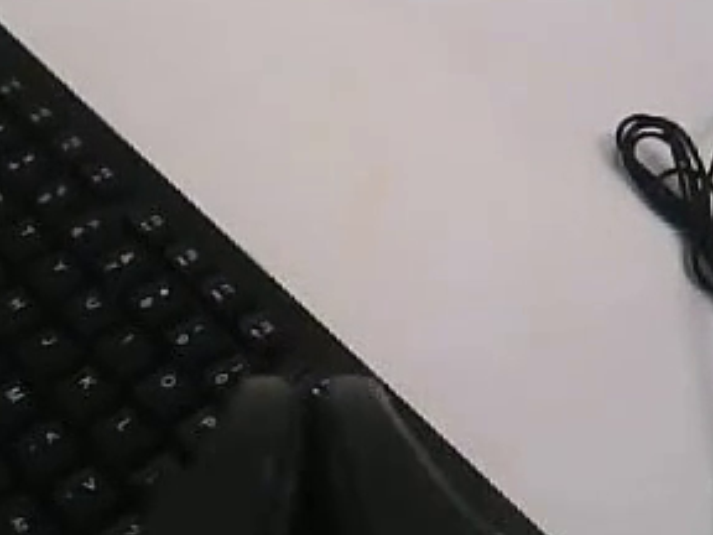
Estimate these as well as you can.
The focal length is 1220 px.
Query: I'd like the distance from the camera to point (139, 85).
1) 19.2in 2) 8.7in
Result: 1) 19.2in
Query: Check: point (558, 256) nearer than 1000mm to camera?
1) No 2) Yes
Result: 2) Yes
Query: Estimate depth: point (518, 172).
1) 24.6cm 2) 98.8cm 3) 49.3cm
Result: 3) 49.3cm
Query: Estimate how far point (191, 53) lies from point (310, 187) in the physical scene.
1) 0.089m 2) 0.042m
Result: 1) 0.089m
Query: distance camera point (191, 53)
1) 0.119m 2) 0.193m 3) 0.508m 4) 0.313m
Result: 3) 0.508m
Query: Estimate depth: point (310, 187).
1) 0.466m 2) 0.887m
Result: 1) 0.466m
